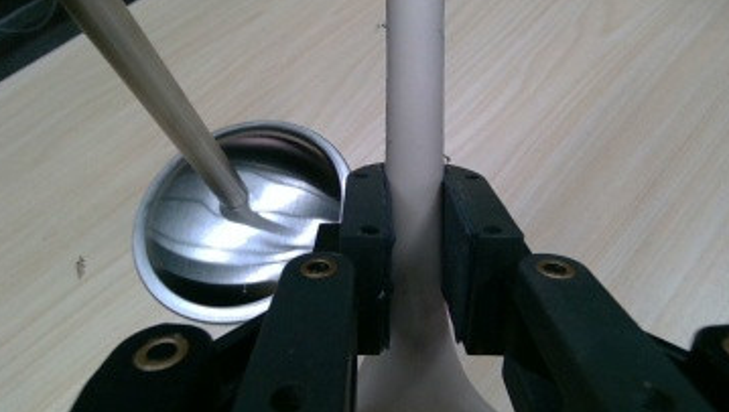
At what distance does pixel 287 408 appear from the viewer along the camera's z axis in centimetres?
5.3

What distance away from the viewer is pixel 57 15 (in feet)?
4.88

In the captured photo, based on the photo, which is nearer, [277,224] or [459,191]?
[459,191]

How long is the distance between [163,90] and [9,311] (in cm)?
19.7

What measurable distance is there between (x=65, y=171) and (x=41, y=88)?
104 mm

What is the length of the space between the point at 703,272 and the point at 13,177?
1.528 ft

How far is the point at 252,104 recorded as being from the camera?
1.125ft

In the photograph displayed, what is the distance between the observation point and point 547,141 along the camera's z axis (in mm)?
295

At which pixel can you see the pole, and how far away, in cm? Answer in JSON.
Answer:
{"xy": [137, 72], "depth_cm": 18.3}

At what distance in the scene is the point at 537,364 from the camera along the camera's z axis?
72 millimetres

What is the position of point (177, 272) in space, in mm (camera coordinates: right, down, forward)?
(-115, 41, 276)

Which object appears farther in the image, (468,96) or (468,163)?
(468,96)

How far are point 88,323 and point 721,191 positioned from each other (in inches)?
15.59

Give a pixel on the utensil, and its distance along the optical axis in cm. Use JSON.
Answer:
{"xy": [415, 112], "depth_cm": 9.8}

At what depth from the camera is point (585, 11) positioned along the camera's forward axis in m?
0.35

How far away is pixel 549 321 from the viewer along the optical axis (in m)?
0.06

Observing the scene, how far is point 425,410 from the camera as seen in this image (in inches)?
4.10

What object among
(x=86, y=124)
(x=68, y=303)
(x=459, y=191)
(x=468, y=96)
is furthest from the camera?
(x=86, y=124)

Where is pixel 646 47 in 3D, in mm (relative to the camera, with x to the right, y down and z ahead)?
(216, -121, 324)
